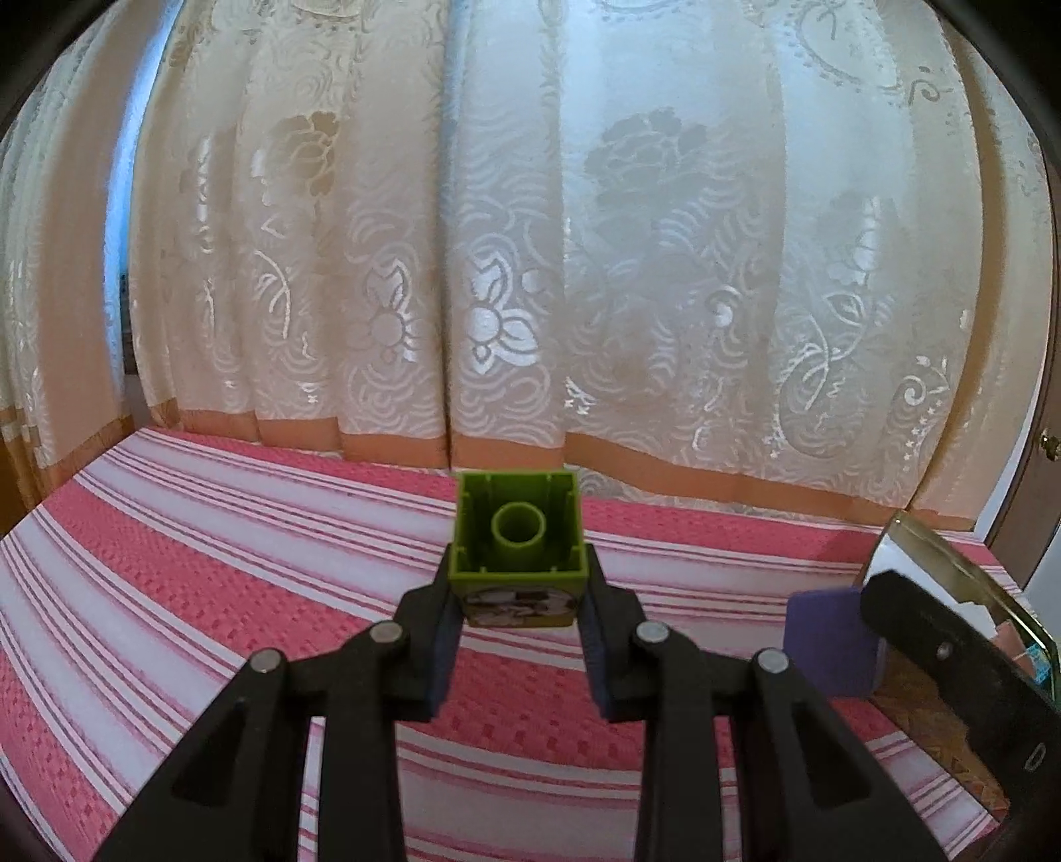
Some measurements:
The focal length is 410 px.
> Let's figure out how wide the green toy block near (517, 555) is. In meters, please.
Approximately 0.032m.
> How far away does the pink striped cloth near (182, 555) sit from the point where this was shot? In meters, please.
About 0.195m.
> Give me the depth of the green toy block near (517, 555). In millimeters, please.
Maybe 95mm.
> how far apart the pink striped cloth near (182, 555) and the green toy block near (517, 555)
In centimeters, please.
That's roughly 24.9cm.
